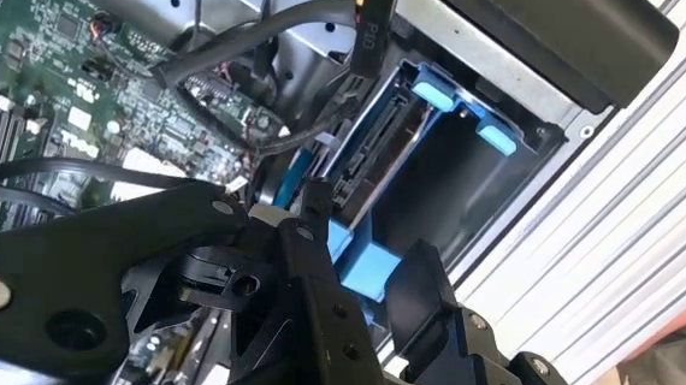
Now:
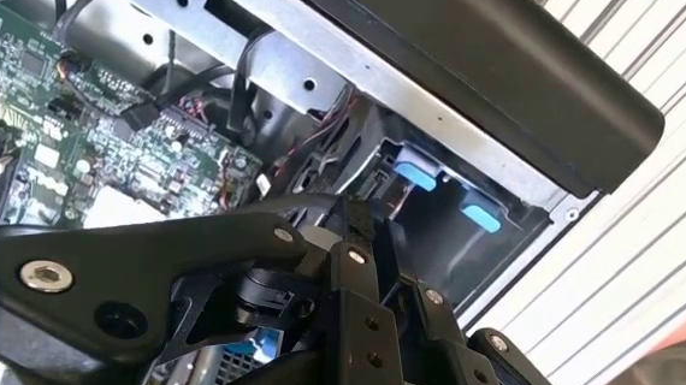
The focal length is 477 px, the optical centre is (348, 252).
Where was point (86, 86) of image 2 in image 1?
[116, 48]
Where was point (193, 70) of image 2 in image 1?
[217, 31]
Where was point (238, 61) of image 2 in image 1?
[262, 2]
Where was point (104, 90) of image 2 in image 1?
[133, 52]
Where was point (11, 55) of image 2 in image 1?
[48, 19]
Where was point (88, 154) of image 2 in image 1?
[118, 116]
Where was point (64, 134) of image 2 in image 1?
[96, 96]
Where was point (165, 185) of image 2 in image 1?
[190, 147]
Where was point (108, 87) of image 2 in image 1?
[138, 48]
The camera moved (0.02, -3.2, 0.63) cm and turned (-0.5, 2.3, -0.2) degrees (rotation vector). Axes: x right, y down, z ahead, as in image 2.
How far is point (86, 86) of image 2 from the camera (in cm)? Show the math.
Match in image 1: (116, 48)
Lens distortion: small
Corrected for the turn = (116, 48) rotated by (0.5, -2.3, 0.2) degrees = (92, 38)
Shift in y = 38 - 86 = -48 px
Pixels from centre = 38 - 252 = -214 px
Depth = (focal length · move down - pixels from centre · move ahead) / shift = (477 · (-3.2) - (-214) · 0.63) / (-48) = (-1526.4 - (-134.82)) / (-48) = -1391.58 / (-48) = 29.0 cm
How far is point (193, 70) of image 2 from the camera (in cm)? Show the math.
Match in image 1: (217, 31)
Lens distortion: small
Corrected for the turn = (217, 31) rotated by (0.5, -2.3, 0.2) degrees = (196, 23)
Shift in y = 23 - 70 = -47 px
Pixels from centre = 23 - 252 = -229 px
Depth = (focal length · move down - pixels from centre · move ahead) / shift = (477 · (-3.2) - (-229) · 0.63) / (-47) = (-1526.4 - (-144.27)) / (-47) = -1382.13 / (-47) = 29.4 cm
